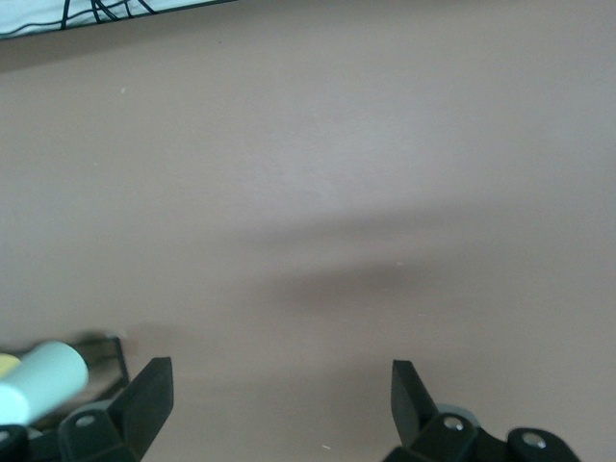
Measure pixel (595, 268) to pixel (176, 236), straight line. Answer in millimetres. A rough figure will do. Write numbers in words. five hundred seventy-five millimetres
Depth of pixel (176, 236) from the viewer in millimetres? A rough figure will do. Write numbers in words. five hundred thirty millimetres
From pixel (108, 336), how far is pixel (526, 73) in millimetres? A rough figure will do. Write numbers in words. six hundred eighty-eight millimetres
What's the depth of pixel (595, 268) in this frame in millimetres? A rough figure will do. Write numbers in words. four hundred ninety-four millimetres
Estimate the true distance between pixel (104, 147) and pixel (518, 194). Answer in millimetres. A rough figure will do. Write numbers in words. five hundred seventy-one millimetres
What distance separates pixel (108, 336) from the camera in millimetres? A rough figure will do. Write numbers in words. five hundred fifty-eight millimetres
please estimate depth for pixel (104, 147)
Answer in millimetres. A rough figure will do. Write numbers in words. five hundred twenty-two millimetres
